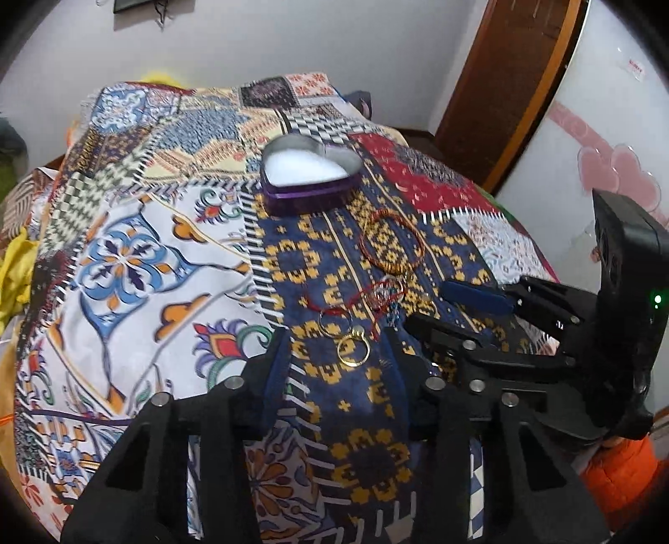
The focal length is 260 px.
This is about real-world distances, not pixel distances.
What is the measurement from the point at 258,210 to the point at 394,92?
6.064 ft

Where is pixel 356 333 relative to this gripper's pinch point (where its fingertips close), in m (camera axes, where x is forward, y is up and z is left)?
(0.027, -0.005, -0.014)

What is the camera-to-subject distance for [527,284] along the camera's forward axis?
147mm

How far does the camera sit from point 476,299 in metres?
0.16

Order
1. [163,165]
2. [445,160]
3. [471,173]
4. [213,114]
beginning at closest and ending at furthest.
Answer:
[163,165]
[213,114]
[471,173]
[445,160]

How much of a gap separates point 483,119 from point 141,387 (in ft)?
7.02

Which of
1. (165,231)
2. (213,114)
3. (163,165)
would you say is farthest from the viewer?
(213,114)

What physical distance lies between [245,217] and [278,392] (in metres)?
0.17

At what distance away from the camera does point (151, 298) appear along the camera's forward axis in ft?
0.39

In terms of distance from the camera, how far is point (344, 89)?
53.31 inches

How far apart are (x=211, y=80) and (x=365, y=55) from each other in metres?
0.93

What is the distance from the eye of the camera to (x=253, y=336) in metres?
0.13

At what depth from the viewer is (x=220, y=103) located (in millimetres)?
530

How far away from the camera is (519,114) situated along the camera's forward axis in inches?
45.54

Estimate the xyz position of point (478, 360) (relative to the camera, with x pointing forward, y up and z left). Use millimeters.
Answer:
(103, -43, -68)

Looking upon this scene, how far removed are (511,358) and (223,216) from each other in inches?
9.04

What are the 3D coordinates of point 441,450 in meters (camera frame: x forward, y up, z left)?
(0.048, -0.045, -0.026)

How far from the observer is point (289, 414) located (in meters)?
0.10

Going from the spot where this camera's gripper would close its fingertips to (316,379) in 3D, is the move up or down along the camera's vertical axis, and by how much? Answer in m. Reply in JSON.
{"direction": "down", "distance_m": 0.024}

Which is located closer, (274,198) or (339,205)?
(274,198)

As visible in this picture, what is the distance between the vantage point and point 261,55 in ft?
3.12

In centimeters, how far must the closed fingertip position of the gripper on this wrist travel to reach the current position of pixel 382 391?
4.3

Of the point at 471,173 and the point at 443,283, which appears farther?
the point at 471,173

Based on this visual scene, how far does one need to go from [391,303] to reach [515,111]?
1.89 meters

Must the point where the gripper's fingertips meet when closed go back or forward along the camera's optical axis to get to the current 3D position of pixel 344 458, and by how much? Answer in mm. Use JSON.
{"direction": "back", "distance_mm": 32}

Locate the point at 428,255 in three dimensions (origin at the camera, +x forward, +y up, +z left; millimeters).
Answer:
(205, 11, -78)

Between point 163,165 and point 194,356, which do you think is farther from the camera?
point 163,165
